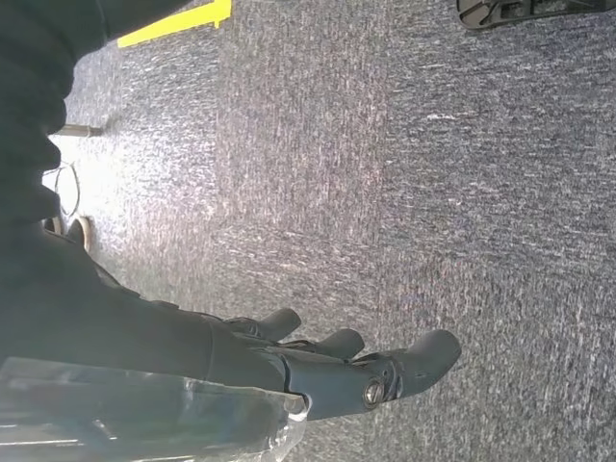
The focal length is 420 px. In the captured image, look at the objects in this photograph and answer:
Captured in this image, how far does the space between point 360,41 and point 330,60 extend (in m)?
0.066

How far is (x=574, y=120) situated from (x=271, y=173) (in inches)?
21.29

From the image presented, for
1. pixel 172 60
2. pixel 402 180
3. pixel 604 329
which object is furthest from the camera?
pixel 172 60

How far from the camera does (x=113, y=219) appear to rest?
133.4 cm

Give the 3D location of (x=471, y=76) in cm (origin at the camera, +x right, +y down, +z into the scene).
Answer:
(23.1, -21.9, 56.9)

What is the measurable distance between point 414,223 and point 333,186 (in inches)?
6.83

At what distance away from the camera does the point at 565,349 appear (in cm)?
50.3

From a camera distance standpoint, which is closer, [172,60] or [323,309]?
[323,309]

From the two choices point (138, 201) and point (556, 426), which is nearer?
point (556, 426)

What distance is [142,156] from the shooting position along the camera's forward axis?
1.189 metres

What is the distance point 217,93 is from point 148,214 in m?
0.421

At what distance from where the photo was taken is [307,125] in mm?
779

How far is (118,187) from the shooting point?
1.297m

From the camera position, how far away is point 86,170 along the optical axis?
4.733 ft

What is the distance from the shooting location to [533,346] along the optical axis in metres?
0.530

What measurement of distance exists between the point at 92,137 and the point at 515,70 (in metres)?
1.303

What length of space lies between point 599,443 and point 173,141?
3.438 feet

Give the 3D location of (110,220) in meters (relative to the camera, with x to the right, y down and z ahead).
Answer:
(-0.615, -0.031, 1.348)

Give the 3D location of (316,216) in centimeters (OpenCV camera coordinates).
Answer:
(1.7, -2.8, 77.5)

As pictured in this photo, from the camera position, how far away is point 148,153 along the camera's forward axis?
116.8cm

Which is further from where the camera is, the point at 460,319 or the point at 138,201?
the point at 138,201

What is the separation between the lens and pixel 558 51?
495mm

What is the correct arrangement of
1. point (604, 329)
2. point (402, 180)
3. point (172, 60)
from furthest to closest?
point (172, 60) → point (402, 180) → point (604, 329)
